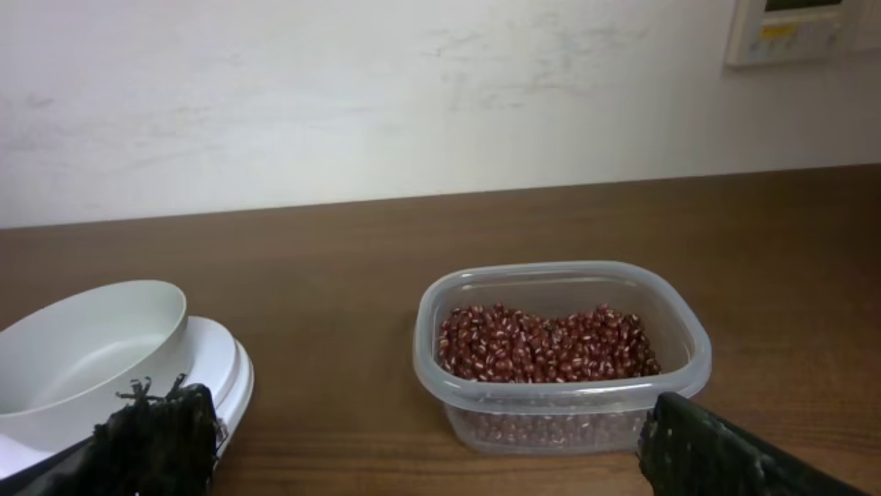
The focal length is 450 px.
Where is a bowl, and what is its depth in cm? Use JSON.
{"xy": [570, 418], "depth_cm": 23.5}
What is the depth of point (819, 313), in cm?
35.2
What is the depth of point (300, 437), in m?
0.30
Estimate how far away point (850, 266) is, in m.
0.40
